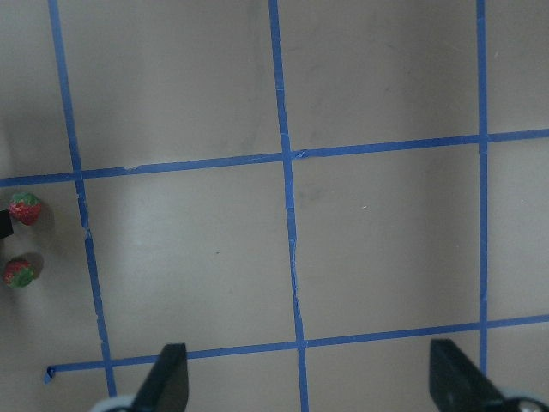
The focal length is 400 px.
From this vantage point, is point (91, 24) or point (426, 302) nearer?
point (91, 24)

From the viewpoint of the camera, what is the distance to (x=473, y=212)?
19.25 inches

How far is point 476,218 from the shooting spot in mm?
491

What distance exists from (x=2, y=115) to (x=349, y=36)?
0.40m

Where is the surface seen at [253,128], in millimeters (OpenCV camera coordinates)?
(-26, -91, 461)

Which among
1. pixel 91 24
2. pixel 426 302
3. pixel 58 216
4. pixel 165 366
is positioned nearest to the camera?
pixel 165 366

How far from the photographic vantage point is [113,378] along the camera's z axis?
0.51m

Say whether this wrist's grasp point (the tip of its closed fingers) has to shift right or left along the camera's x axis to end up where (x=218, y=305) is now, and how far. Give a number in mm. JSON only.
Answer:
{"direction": "left", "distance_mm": 84}

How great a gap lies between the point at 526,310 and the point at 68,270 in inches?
22.83

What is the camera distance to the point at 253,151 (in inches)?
18.32

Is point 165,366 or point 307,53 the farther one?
point 307,53

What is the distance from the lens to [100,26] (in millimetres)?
435

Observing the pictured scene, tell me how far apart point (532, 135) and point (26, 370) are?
2.260 ft

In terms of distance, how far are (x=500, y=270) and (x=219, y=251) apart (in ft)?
1.17

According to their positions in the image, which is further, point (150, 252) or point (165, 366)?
point (150, 252)

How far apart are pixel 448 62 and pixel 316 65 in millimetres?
152

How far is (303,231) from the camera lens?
19.06 inches

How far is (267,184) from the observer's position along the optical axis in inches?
18.61

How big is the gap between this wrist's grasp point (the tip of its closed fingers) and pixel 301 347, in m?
0.37

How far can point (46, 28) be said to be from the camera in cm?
43.3

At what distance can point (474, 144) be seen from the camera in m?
0.47

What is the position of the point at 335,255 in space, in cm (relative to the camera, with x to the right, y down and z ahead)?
(7.4, 5.9, 49.1)

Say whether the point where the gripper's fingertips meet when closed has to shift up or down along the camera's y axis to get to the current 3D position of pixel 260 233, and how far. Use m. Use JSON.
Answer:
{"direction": "up", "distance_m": 0.026}

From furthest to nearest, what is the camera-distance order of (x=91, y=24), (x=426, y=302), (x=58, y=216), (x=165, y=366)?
(x=426, y=302) → (x=58, y=216) → (x=91, y=24) → (x=165, y=366)

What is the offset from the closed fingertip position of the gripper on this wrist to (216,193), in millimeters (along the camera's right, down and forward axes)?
(-82, -74, 312)

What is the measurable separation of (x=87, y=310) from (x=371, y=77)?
17.29 inches

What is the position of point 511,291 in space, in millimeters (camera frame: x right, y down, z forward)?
(303, 108, 510)
